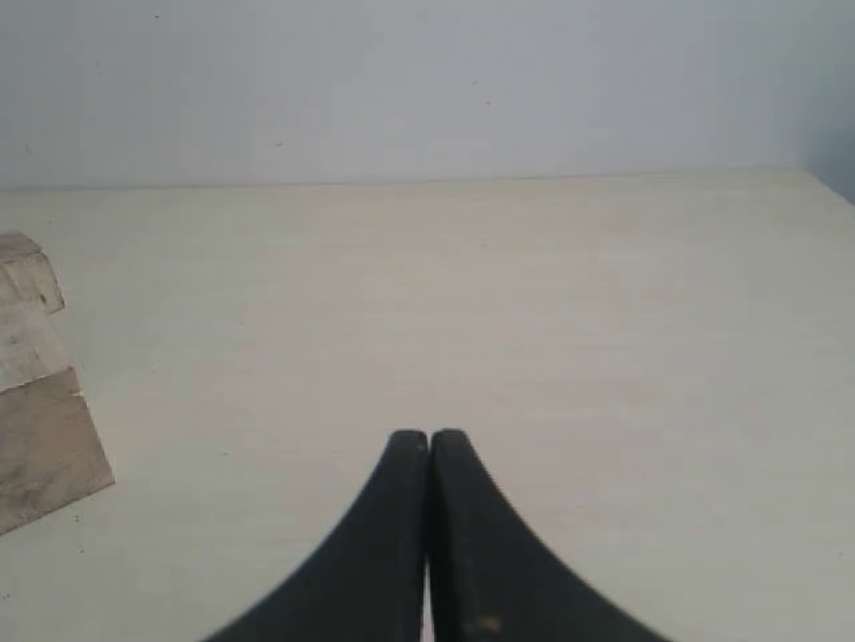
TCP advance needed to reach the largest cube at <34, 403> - 16.6 centimeters
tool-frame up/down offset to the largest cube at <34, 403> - down by 7.9 centimeters
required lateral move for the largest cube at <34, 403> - left
